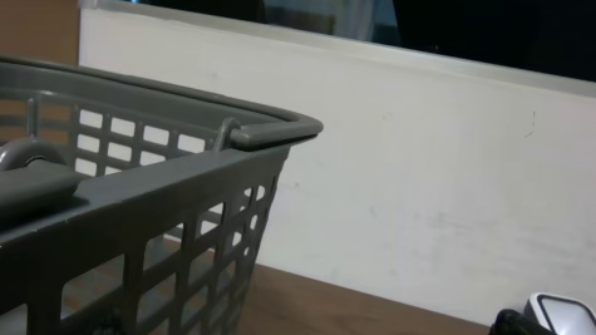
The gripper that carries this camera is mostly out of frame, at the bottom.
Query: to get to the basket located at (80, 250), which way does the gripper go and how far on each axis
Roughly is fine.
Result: Left by 5 cm, up by 2 cm, forward by 0 cm.
